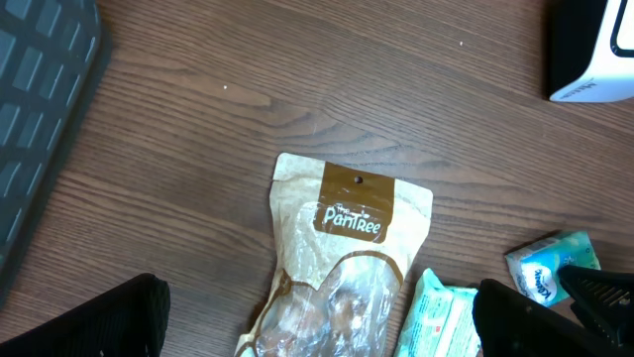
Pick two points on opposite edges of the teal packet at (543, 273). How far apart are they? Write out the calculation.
True size ≈ 7.8 cm
Edges: (516, 285), (594, 252)
Size in pixels = sqrt((594 - 516)^2 + (285 - 252)^2) = 85 px
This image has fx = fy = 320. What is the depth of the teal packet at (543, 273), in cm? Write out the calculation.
Distance from the camera = focal length * true size / size in pixels = 320 * 7.8 / 85 = 29.4 cm
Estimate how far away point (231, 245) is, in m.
0.30
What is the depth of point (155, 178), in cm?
29.2
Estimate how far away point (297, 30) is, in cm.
31.1
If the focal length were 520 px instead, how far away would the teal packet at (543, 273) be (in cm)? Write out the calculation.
Distance from the camera = focal length * true size / size in pixels = 520 * 7.8 / 85 = 47.7 cm
